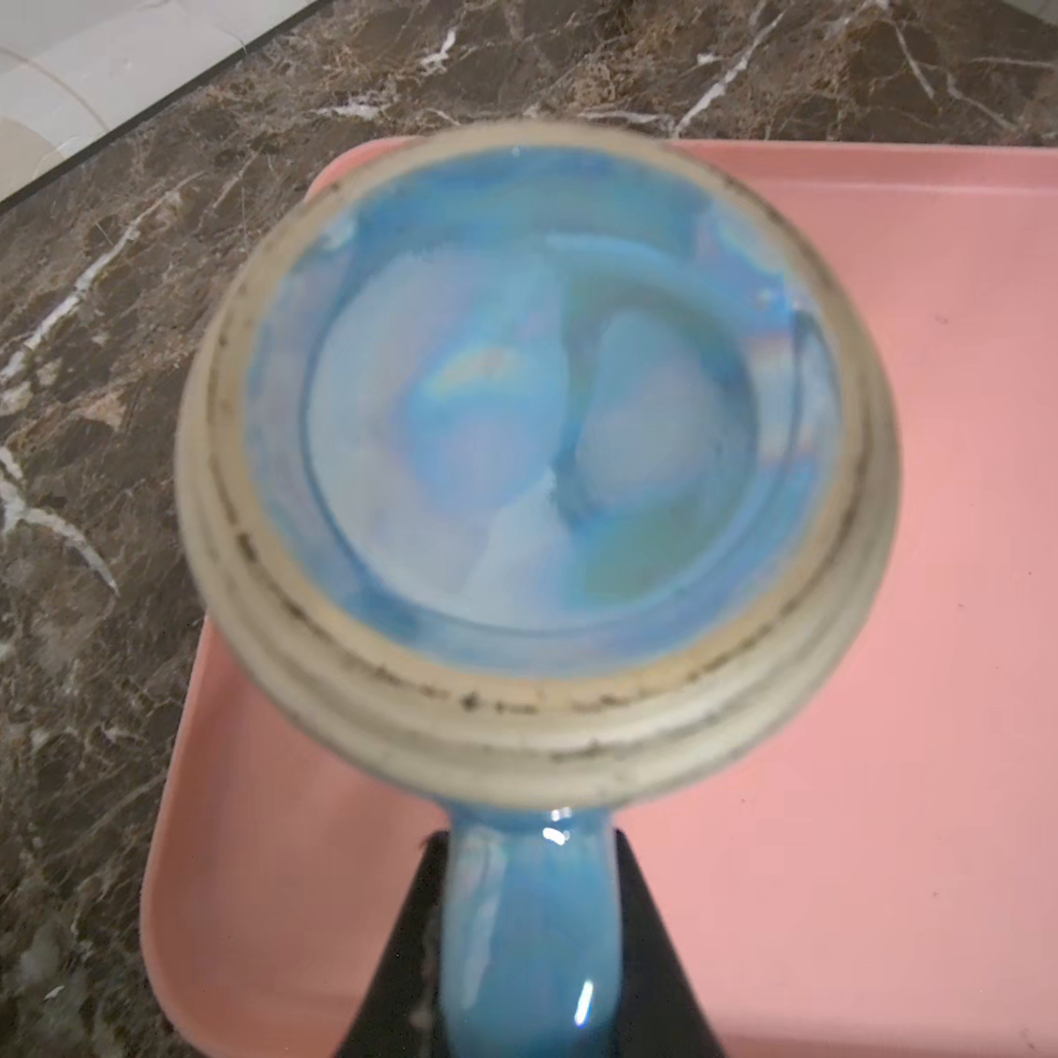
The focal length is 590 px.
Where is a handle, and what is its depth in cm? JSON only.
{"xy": [515, 1004], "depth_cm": 5.8}
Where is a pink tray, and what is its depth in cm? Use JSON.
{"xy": [1044, 846], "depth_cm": 15.0}
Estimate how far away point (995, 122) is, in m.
0.24
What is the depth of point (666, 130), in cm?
24.4
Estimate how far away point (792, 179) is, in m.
0.22
